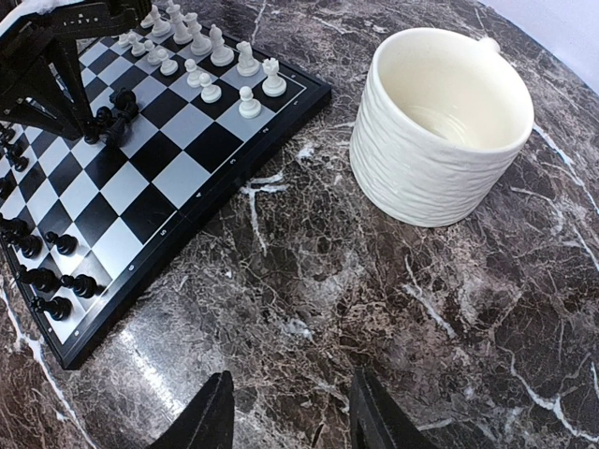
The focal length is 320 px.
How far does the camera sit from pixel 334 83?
24.5cm

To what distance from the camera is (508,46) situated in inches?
10.06

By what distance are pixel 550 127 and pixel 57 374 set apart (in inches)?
18.33

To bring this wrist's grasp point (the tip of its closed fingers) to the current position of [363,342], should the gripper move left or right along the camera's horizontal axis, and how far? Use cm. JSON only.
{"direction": "right", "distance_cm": 4.3}

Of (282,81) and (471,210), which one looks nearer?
(471,210)

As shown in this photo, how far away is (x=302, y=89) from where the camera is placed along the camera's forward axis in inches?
8.83

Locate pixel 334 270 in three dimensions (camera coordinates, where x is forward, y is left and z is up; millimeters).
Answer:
(195, -27, -28)

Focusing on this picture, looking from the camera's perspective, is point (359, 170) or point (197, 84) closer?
point (359, 170)

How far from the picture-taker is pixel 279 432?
0.540 feet

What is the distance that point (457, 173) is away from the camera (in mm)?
137

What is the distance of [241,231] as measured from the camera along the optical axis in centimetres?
20.9

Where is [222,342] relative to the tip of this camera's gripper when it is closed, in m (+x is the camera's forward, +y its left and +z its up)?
(0.092, 0.043, -0.020)

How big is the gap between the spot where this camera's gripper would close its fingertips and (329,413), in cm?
9.7

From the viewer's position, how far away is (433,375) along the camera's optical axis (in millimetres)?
168

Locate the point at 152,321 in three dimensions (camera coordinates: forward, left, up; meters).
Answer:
(0.193, 0.092, -0.064)

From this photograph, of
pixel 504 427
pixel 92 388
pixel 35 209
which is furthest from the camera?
pixel 35 209

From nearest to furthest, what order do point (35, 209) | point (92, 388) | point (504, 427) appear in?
point (504, 427) → point (92, 388) → point (35, 209)

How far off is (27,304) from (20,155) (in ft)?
0.507

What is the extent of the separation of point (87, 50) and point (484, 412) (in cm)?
49.4

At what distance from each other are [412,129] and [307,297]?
0.374 ft

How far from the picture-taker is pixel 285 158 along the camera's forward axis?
22.4cm

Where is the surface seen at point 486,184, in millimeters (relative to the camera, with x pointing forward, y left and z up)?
(150, -105, 22)

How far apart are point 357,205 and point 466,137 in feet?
0.289

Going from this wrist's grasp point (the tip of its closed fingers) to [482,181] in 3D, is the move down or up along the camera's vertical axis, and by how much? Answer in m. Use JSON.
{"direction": "up", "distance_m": 0.074}

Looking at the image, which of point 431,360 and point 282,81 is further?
point 282,81

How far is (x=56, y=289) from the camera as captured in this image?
0.614 ft

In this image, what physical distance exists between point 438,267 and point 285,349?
0.109 m
